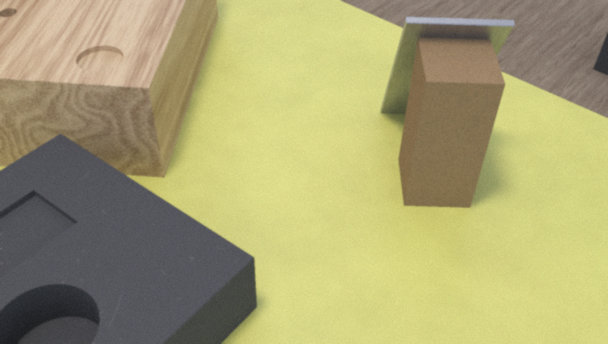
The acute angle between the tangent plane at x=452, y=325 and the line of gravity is 90°.
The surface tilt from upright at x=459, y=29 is 27°.
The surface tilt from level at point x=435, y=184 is 90°.
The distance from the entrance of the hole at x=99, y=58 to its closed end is 4 mm.
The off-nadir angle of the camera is 46°.
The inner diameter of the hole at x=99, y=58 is 31 mm.
